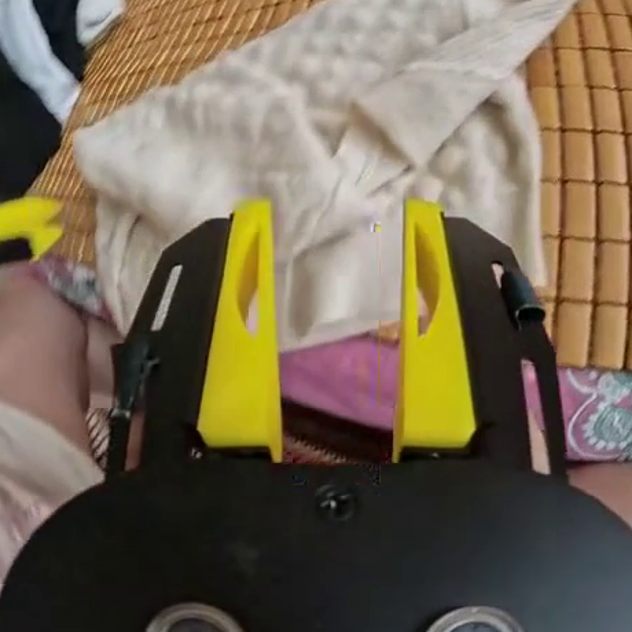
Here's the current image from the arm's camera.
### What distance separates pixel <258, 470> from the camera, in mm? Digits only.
58

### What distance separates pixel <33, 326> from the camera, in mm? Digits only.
456

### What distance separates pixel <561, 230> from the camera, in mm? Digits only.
213

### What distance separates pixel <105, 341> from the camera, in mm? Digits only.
542

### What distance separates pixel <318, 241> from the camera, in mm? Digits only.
261

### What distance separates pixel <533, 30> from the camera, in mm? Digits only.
208

